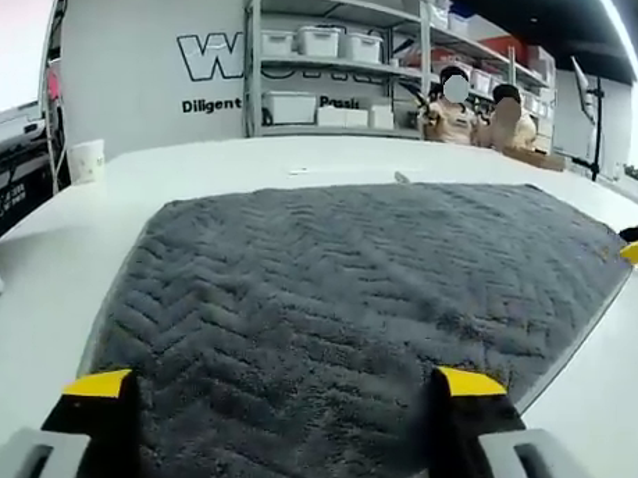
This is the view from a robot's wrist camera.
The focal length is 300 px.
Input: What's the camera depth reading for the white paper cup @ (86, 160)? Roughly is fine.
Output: I'd estimate 44 cm.
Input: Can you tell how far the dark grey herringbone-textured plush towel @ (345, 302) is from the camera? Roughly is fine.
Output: 17 cm, roughly.
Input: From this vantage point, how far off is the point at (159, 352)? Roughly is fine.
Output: I'd say 12 cm.
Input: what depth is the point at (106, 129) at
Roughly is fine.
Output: Somewhere near 193 cm.
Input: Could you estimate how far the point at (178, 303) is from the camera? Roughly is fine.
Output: I'd say 16 cm.
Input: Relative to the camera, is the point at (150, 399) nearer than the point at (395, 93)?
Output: yes
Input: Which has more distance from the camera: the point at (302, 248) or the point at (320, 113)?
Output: The farther one is the point at (320, 113).
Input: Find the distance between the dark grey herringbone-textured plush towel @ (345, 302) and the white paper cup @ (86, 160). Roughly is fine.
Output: The distance is about 58 cm.
